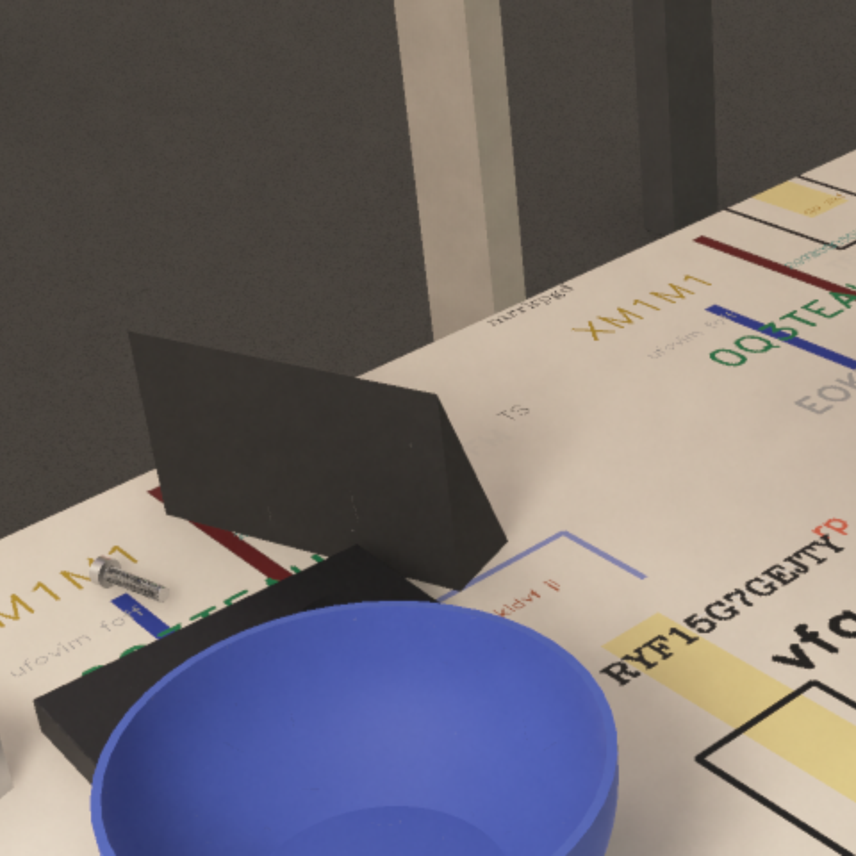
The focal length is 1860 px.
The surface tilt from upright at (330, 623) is 1°.
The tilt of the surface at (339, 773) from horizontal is 40°.
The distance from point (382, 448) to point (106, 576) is 0.119 meters.
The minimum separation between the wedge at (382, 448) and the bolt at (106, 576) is 0.041 meters.
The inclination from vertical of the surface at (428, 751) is 45°.
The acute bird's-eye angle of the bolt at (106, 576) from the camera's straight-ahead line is 49°.
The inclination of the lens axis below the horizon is 30°.
